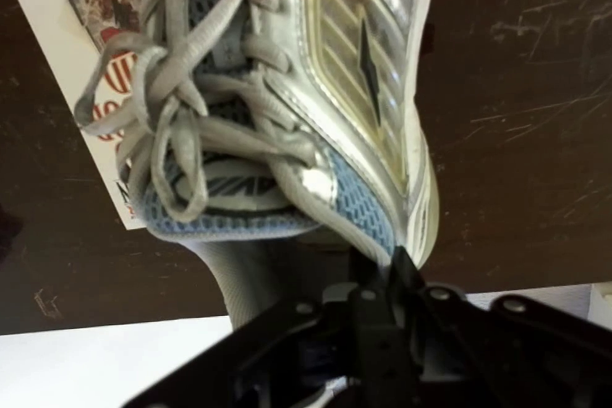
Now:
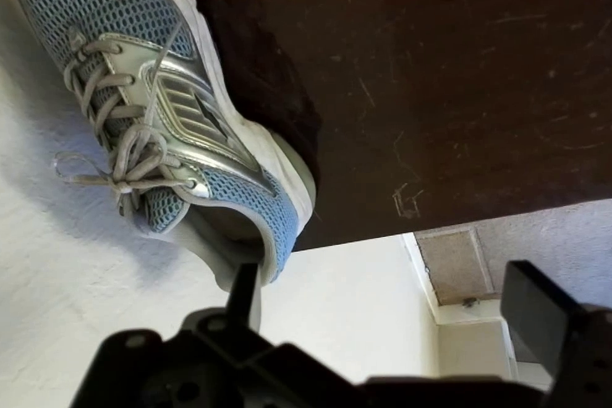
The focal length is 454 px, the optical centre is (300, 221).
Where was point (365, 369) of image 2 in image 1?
out of view
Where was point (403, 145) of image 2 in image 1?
[28, 256]
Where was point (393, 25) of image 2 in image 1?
out of view
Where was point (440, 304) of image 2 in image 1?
hidden
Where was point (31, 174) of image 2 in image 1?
out of view
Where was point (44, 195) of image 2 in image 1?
out of view
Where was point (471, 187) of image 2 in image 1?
[92, 295]
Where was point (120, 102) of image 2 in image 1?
out of view
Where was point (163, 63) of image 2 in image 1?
out of view
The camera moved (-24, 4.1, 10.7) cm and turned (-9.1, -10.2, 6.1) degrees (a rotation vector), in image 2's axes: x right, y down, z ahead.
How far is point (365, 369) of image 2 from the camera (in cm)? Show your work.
Same point in image 1: out of view, so can't triangulate
Depth ≈ 86.8 cm
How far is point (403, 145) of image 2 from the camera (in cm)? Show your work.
Same point in image 1: (28, 256)
Lens distortion: small
Without the rotation = (28, 256) rotated by (9.1, 10.2, -6.1) degrees = (130, 206)
Shift in x = 130 - 403 = -273 px
Pixels from centre = 130 - 300 = -170 px
Depth = (focal length * move right - pixels from centre * move ahead) / shift = (454 * (-24) - (-170) * 10.7) / (-273) = (-10896 - (-1819)) / (-273) = -9077 / (-273) = 33.2 cm
